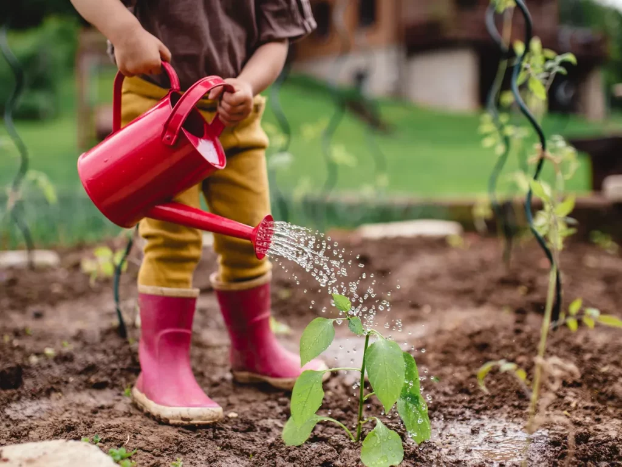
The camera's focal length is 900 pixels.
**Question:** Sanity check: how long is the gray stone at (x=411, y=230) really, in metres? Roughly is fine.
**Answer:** 0.28 metres

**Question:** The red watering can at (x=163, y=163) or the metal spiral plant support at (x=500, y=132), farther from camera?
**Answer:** the metal spiral plant support

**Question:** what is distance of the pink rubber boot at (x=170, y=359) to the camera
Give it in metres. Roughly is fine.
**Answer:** 1.26 metres

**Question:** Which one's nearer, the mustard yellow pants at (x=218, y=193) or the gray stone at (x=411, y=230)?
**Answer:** the mustard yellow pants

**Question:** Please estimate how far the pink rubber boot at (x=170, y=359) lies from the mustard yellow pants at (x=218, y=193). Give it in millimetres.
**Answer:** 246 millimetres

